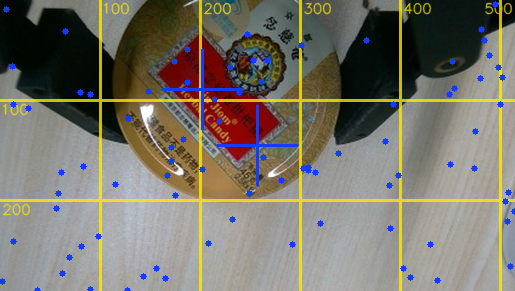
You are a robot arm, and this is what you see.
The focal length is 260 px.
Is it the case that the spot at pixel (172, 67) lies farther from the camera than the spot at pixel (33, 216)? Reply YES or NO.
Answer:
NO.
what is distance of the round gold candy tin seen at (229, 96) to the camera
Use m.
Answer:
0.081 meters.
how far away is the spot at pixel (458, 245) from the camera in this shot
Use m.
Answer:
0.112 meters.
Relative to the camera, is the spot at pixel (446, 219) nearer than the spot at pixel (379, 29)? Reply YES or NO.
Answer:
NO.
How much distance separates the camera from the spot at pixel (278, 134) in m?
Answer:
0.072 meters.
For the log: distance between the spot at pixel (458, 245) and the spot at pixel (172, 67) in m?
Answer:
0.135 meters.
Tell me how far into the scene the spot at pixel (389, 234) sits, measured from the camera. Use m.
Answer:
0.112 meters.
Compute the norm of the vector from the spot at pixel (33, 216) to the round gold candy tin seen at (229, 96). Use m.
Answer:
0.102 meters.
